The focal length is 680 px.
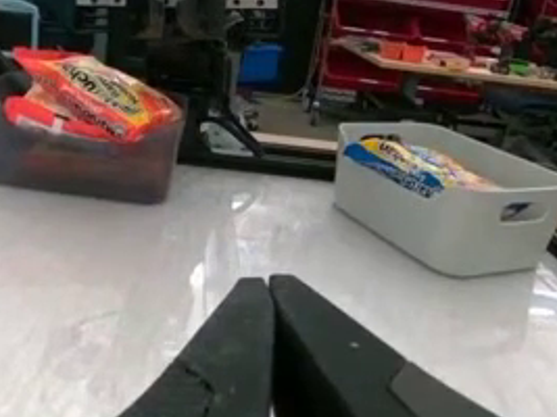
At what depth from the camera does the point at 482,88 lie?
3.401 metres

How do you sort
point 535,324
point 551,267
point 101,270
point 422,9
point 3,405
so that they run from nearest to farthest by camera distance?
1. point 3,405
2. point 101,270
3. point 535,324
4. point 551,267
5. point 422,9

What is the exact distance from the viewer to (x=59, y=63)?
598mm

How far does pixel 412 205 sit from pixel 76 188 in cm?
29.7

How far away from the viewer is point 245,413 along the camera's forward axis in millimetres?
63

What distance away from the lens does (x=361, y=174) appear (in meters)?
0.639

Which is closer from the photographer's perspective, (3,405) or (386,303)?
(3,405)

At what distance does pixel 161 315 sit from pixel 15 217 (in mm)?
182

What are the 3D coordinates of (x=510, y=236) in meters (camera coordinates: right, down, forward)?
(0.193, 0.023, 0.597)

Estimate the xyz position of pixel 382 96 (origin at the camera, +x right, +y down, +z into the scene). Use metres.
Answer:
(0.498, -0.550, 3.376)

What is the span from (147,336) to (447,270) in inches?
10.84

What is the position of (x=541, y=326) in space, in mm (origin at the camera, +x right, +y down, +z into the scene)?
(193, 87, 530)

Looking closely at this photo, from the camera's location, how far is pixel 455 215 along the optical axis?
561mm

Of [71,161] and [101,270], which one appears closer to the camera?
[101,270]

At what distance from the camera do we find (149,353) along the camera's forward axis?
1.309 ft

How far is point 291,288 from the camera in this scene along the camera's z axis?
0.329 ft

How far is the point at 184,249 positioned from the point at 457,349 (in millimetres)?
216

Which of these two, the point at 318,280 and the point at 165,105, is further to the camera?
the point at 165,105

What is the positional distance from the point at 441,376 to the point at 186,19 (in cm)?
31.6

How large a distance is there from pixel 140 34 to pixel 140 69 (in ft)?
0.529

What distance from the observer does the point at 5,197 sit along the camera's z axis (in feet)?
1.887

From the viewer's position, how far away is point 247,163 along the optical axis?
748 mm

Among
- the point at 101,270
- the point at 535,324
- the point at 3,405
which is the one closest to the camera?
the point at 3,405
